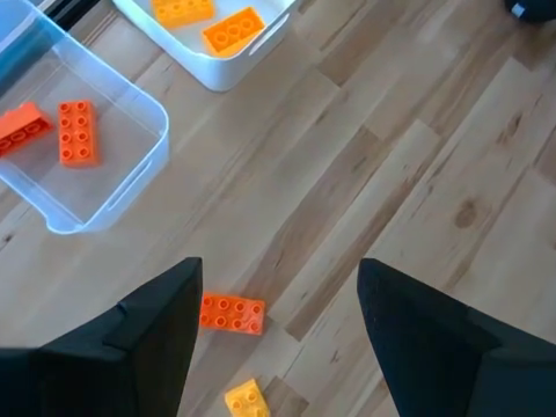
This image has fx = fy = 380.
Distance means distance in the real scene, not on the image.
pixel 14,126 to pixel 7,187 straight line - 64 mm
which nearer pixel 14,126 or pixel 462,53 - pixel 14,126
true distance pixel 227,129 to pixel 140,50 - 131 mm
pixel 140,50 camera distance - 402 mm
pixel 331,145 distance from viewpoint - 413 mm
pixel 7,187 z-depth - 358 mm
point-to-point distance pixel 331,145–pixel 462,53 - 202 mm
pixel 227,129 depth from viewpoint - 400 mm
